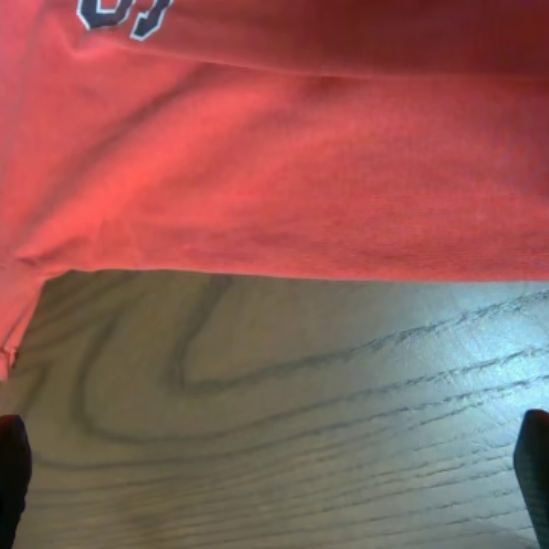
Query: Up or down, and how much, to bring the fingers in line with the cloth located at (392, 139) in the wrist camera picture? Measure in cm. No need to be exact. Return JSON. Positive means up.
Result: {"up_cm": 4}
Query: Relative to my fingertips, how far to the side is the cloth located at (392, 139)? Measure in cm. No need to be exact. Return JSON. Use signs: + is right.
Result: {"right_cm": 4}
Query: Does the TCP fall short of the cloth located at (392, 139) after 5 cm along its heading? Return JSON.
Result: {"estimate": true}
